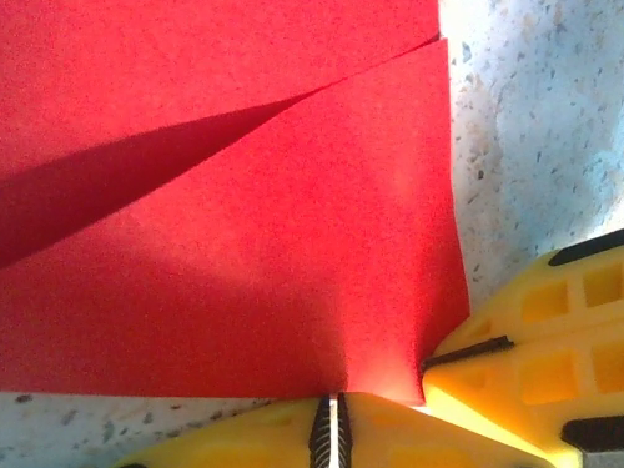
nearest pick (the spot at column 291, row 162, the spot at column 554, row 265): spot at column 291, row 162
nearest pick (the spot at column 220, row 328, the spot at column 456, row 251): spot at column 220, row 328
nearest pick (the spot at column 417, row 167, the spot at column 209, row 9): spot at column 209, row 9
the spot at column 325, row 20 depth (from camera) (cm): 7
